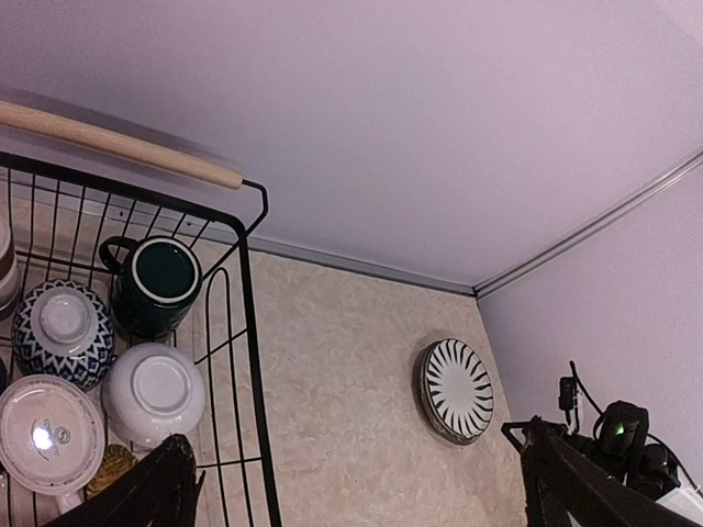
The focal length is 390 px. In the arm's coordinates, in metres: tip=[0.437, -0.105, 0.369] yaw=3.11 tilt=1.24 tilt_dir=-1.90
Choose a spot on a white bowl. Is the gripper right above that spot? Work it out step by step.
White bowl: pixel (152, 387)
Going straight down, the gripper lands at: (131, 486)
Error right in the image ~ -0.009 m (measured parallel to the ground, though from here the point appears right of the landing spot)
Error up in the image ~ 0.093 m
Image right, in the arm's axes = (cos(yaw), sin(yaw)) = (cos(3.11), sin(3.11)) = (-1.000, 0.032)
Image up, in the arm's axes = (-sin(yaw), cos(yaw)) = (-0.032, -1.000)
Move = error right * image right + error up * image up = -0.009 * (-1.000, 0.032) + 0.093 * (-0.032, -1.000) = (0.006, -0.093) m
Goal = tip + move = (0.437, -0.105) + (0.006, -0.093) = (0.443, -0.198) m
Distance to move = sqrt(0.006**2 + (-0.093)**2) = 0.093 m
Lined up (within 0.02 m)? 0.093 >= 0.02, so no
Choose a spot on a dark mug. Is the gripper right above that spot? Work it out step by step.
Dark mug: pixel (159, 273)
Going straight down, the gripper lands at: (131, 486)
Error right in the image ~ -0.036 m (measured parallel to the ground, though from here the point appears right of the landing spot)
Error up in the image ~ 0.189 m
Image right, in the arm's axes = (cos(yaw), sin(yaw)) = (cos(3.11), sin(3.11)) = (-1.000, 0.032)
Image up, in the arm's axes = (-sin(yaw), cos(yaw)) = (-0.032, -1.000)
Move = error right * image right + error up * image up = -0.036 * (-1.000, 0.032) + 0.189 * (-0.032, -1.000) = (0.030, -0.190) m
Goal = tip + move = (0.437, -0.105) + (0.030, -0.190) = (0.467, -0.295) m
Distance to move = sqrt(0.030**2 + (-0.190)**2) = 0.192 m
Lined up (within 0.02 m)? 0.192 >= 0.02, so no
